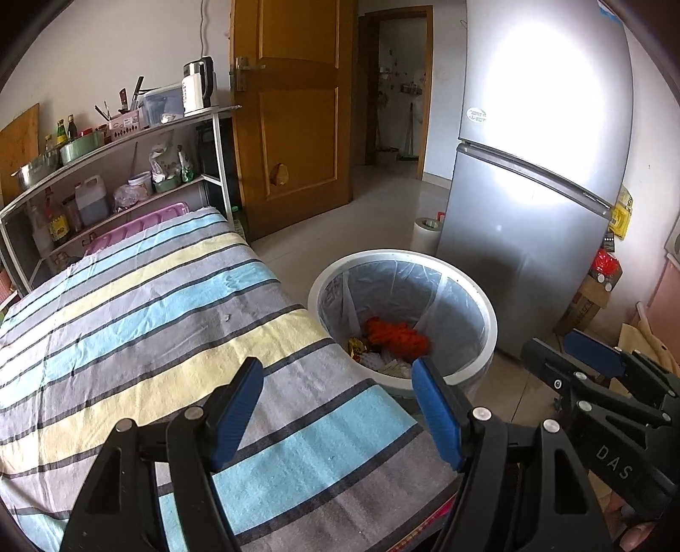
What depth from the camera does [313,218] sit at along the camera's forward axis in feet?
5.175

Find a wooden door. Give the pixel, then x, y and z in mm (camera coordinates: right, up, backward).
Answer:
[294,111], at (-216, 932, -1099)

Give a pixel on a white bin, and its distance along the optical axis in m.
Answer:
(484, 305), 0.312 m

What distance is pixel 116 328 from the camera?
0.214 meters

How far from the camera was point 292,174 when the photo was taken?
132.2cm

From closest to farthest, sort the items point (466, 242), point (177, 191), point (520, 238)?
point (520, 238), point (466, 242), point (177, 191)

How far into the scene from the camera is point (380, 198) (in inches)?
74.87

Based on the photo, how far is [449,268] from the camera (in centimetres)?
37.0

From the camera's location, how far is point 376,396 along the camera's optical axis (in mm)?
180

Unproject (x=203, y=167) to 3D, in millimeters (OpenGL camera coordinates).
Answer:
(-684, 642, -1116)

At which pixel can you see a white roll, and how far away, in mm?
[424, 235], 966 mm

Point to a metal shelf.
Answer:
[110,148]

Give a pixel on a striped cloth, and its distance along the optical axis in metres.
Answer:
(148, 322), 0.224 metres

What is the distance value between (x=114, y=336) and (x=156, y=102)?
113.5 cm

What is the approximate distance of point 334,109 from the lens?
4.127 ft

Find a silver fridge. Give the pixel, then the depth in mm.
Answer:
(540,191), 476 mm

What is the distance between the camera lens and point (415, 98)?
2821 mm

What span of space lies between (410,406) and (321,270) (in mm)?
952

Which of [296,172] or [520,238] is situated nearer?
[520,238]

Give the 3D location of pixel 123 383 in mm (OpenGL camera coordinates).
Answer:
(-193, -82, -167)

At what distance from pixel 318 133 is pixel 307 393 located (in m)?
1.474

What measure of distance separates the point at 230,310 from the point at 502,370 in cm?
87.0

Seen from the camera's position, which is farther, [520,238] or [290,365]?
[520,238]
